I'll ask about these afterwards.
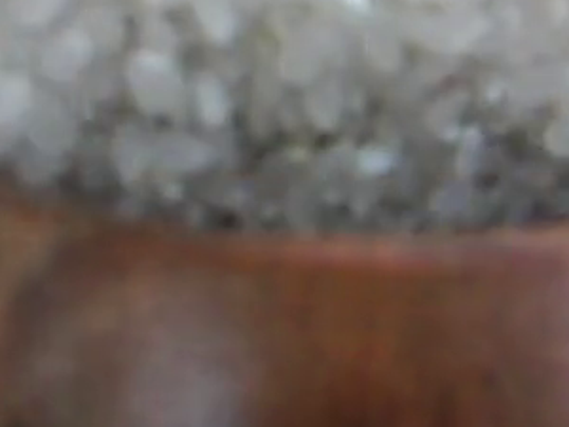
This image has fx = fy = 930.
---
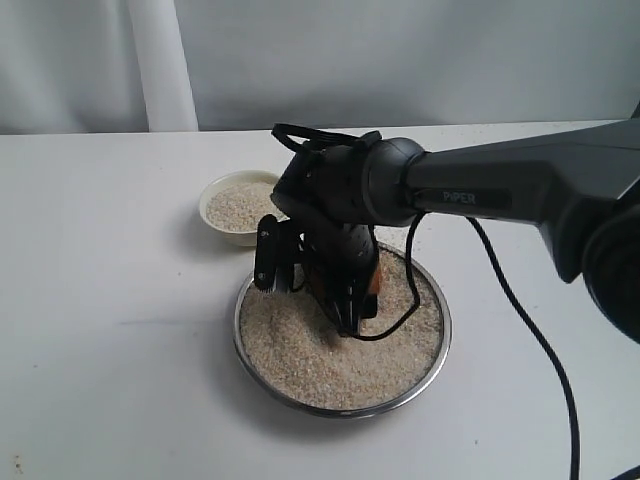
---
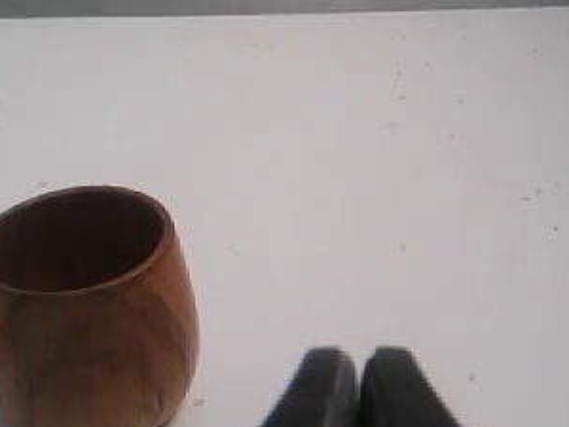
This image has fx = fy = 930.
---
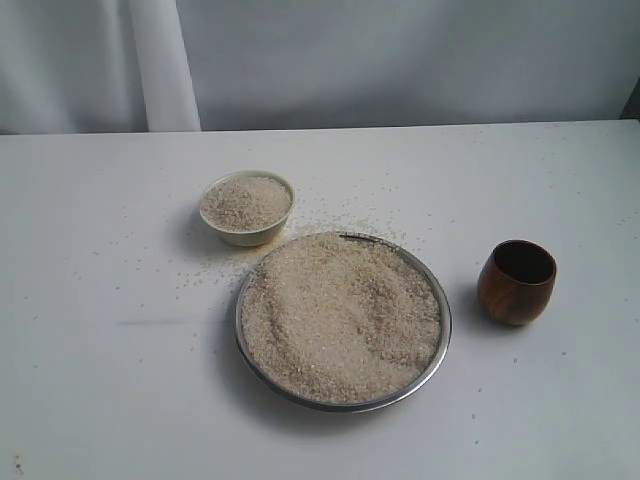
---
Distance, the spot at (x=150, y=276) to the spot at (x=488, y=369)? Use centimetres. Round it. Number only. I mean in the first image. 2
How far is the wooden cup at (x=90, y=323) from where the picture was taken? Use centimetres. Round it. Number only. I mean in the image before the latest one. 32
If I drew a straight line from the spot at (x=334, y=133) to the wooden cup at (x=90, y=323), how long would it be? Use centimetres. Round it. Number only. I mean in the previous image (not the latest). 26
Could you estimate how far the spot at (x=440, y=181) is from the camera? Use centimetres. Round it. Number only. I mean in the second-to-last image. 50
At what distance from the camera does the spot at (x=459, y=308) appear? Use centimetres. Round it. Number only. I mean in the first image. 6
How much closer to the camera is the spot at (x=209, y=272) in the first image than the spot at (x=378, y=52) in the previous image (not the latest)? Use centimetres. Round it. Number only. 58
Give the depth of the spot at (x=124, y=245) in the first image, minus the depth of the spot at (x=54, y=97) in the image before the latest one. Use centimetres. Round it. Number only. -53
